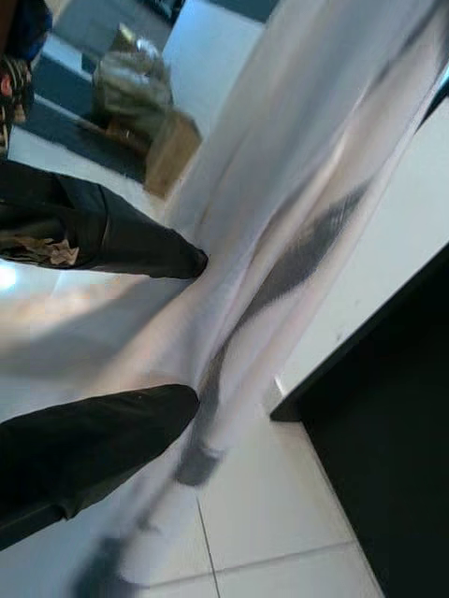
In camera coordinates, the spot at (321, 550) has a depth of 91.1 cm.
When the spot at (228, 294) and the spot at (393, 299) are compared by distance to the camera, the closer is the spot at (228, 294).
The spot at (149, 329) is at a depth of 10.7 cm.
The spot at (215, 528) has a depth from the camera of 84.7 cm.
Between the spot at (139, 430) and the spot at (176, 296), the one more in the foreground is the spot at (139, 430).
